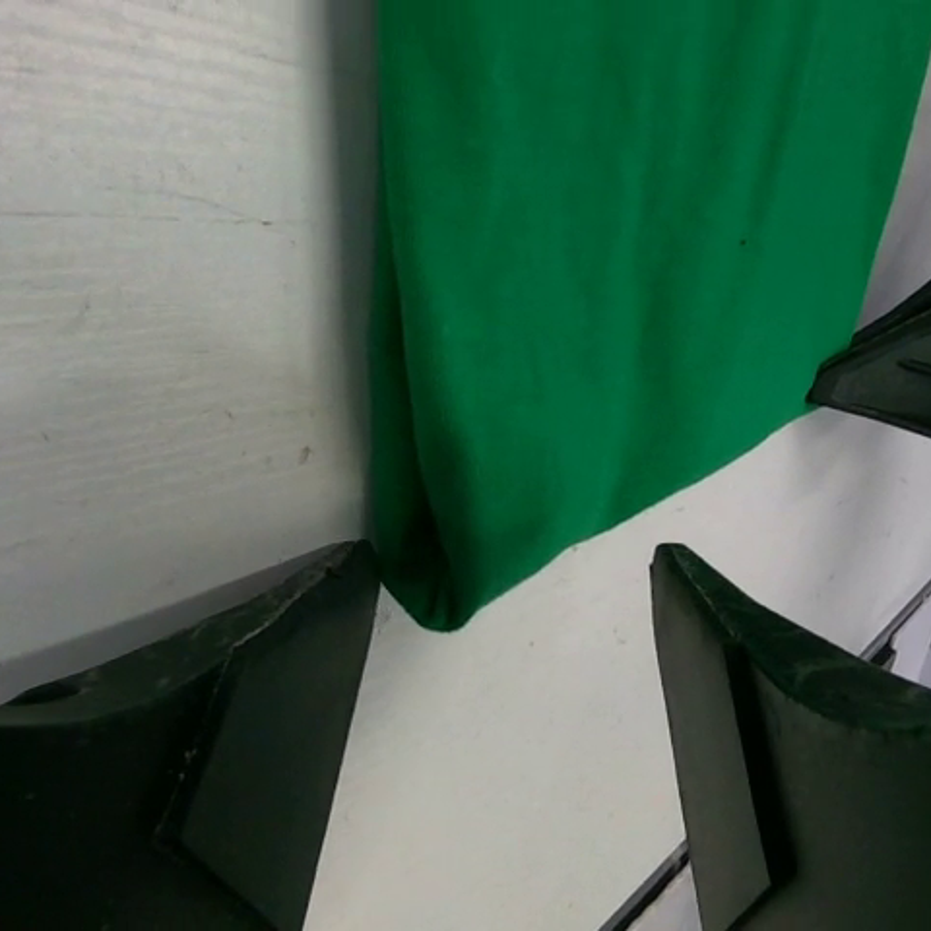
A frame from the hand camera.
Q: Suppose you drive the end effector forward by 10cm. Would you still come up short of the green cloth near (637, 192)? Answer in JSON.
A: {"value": false}
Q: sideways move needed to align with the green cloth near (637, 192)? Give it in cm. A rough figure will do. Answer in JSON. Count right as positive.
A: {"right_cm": 3}
